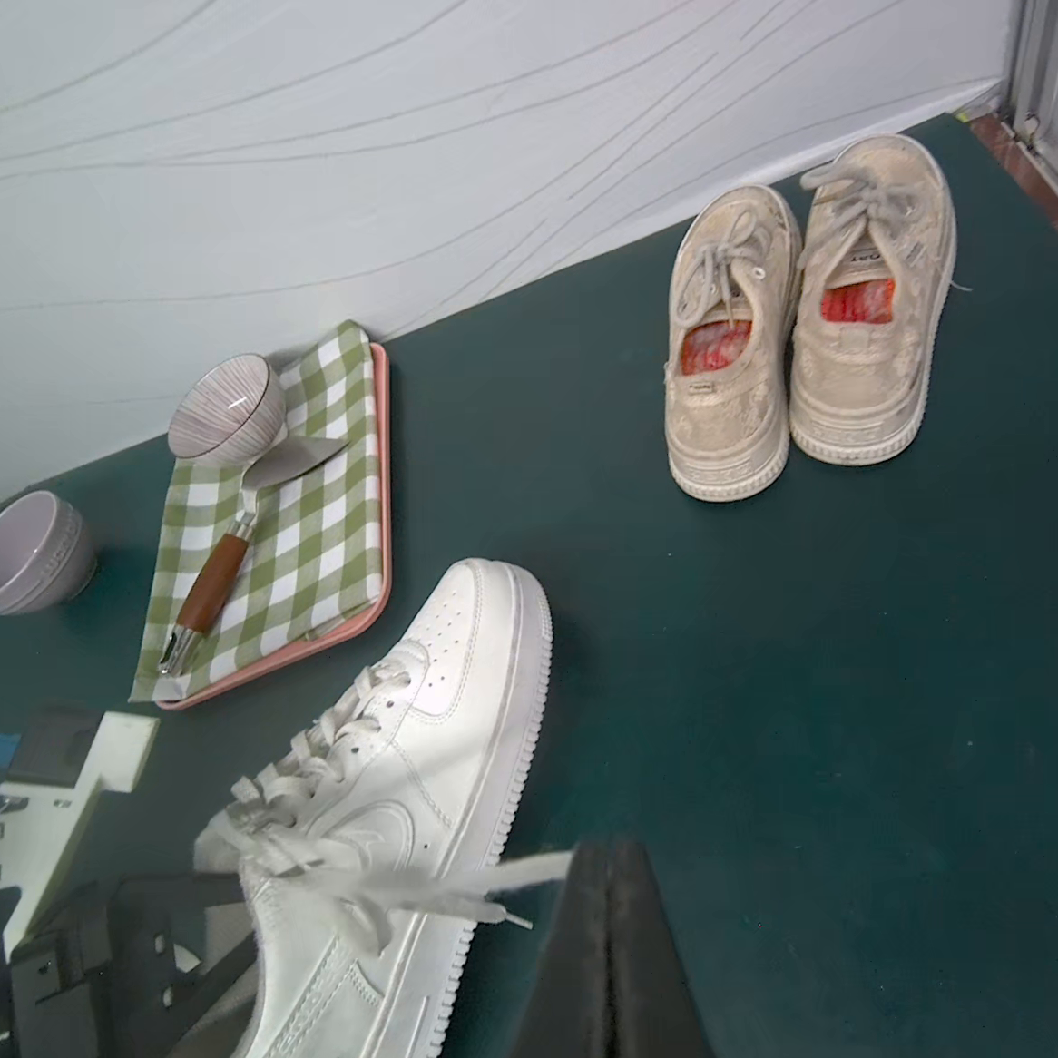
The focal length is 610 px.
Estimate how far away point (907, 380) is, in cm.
35.5
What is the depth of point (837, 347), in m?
0.342
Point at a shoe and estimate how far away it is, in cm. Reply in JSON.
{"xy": [879, 240], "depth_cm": 36.1}
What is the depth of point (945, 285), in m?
0.401
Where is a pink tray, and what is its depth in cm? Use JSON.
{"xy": [358, 622], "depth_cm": 44.6}
